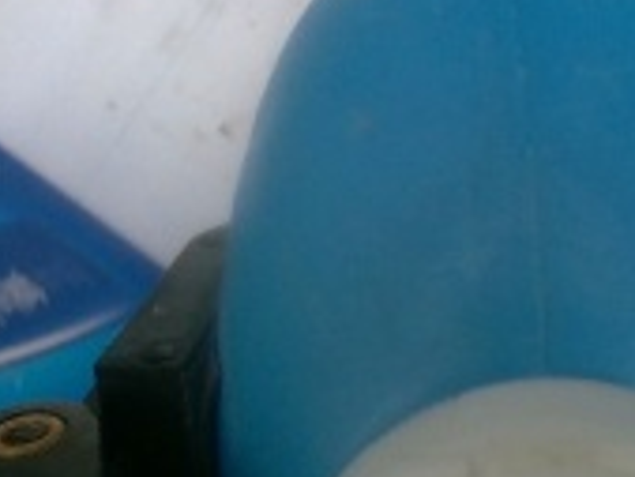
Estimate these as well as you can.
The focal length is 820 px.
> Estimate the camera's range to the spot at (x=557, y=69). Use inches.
Approx. 2.9 in
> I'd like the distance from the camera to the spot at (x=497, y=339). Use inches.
Approx. 2.7 in
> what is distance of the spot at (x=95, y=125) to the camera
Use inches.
Approx. 16.4 in
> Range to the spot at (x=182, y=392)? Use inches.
Approx. 3.0 in
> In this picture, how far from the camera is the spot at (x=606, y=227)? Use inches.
Approx. 2.7 in
